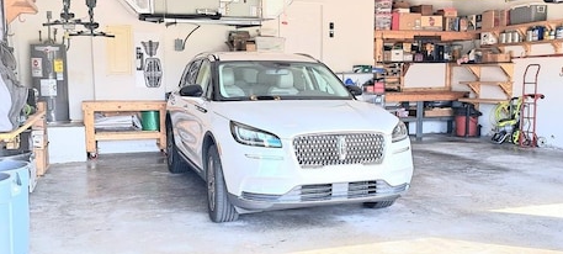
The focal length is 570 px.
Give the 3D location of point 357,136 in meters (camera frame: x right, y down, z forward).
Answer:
(0.60, 0.07, 4.43)

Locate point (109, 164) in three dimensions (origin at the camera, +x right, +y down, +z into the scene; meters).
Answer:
(-2.35, 0.51, 7.91)

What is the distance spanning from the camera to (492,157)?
836 centimetres

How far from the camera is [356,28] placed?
34.3 feet

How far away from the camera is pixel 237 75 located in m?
5.56

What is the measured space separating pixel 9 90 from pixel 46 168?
2085 millimetres

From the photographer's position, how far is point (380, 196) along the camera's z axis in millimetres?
4520

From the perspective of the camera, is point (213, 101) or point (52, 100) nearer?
point (213, 101)

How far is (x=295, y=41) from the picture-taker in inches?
394

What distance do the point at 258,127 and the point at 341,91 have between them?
4.80ft

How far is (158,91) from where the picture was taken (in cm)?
927

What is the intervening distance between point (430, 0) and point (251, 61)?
7360 millimetres

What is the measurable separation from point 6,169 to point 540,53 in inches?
345

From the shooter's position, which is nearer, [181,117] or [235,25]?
[181,117]

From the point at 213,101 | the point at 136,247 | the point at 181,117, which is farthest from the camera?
the point at 181,117

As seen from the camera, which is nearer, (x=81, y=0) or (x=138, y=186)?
(x=138, y=186)

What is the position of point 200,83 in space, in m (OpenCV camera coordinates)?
(-0.84, -0.45, 5.98)

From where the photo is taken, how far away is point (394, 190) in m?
4.58

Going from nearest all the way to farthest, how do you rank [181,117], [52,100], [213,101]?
[213,101], [181,117], [52,100]

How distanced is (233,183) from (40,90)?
211 inches

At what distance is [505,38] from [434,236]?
719cm

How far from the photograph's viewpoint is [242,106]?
4833 millimetres

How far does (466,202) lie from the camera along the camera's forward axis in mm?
5398
